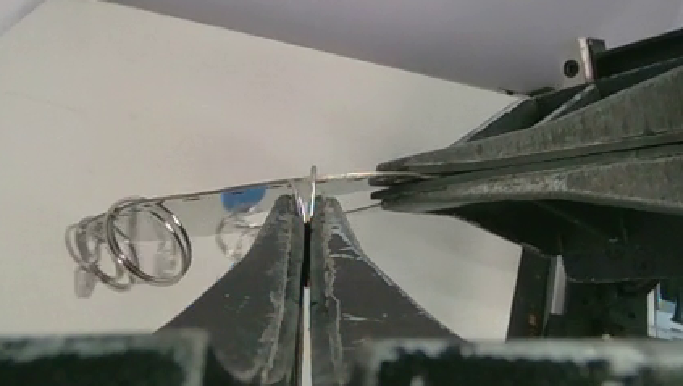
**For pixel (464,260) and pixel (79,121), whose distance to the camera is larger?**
pixel (79,121)

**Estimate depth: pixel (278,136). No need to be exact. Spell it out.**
seven hundred eighty-eight millimetres

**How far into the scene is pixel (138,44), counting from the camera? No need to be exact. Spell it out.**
eight hundred ninety-eight millimetres

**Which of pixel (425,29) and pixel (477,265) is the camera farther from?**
pixel (425,29)

